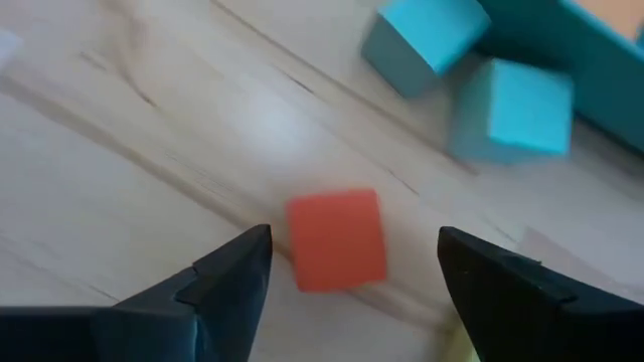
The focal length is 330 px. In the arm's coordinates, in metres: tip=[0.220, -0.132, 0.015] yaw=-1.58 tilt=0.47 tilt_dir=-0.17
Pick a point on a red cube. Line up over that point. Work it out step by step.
Red cube: pixel (337, 239)
Where the gripper would land: (354, 237)
Gap right in the picture ~ -0.006 m
Gap up in the picture ~ 0.000 m
Picture right, in the arm's axes = (cos(yaw), sin(yaw)) = (cos(-1.58), sin(-1.58)) = (-0.009, -1.000)
Picture up, in the arm's axes = (-sin(yaw), cos(yaw)) = (1.000, -0.009)
Move = gap right * picture right + gap up * picture up = -0.006 * (-0.009, -1.000) + 0.000 * (1.000, -0.009) = (0.000, 0.006) m
Target = tip + move = (0.220, -0.132) + (0.000, 0.006) = (0.220, -0.126) m
Length of the move = sqrt(0.000**2 + 0.006**2) = 0.006 m
Lined up before moving (within 0.02 m)? 0.006 < 0.02, so yes
